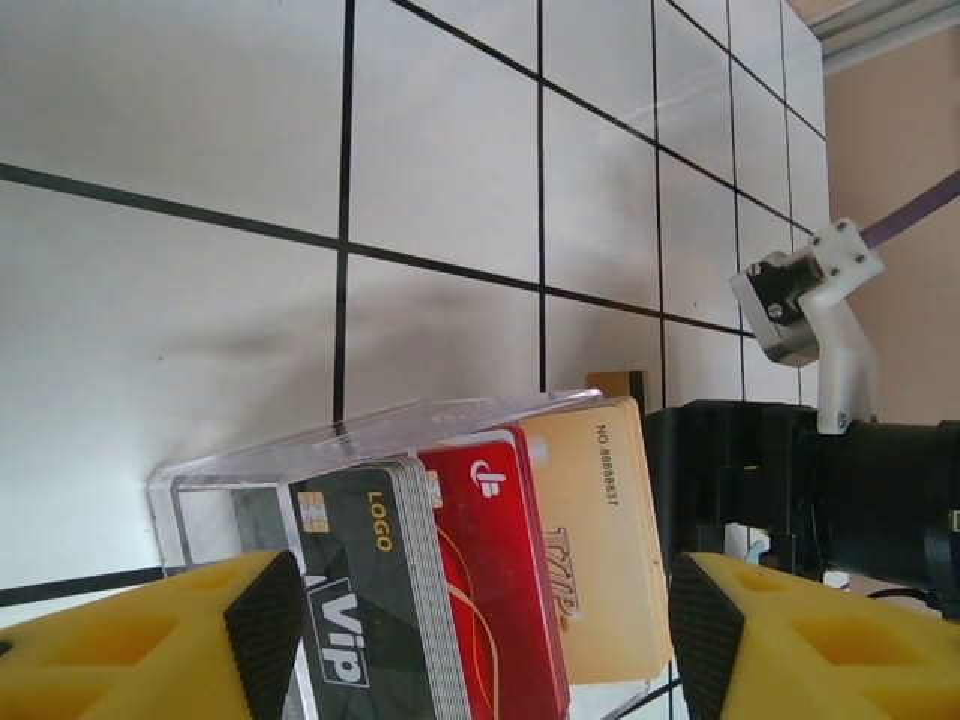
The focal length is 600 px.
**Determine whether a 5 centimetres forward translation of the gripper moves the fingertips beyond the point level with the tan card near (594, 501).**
No

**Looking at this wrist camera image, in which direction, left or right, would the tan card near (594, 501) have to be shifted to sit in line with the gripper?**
left

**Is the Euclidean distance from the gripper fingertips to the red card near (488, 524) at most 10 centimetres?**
Yes

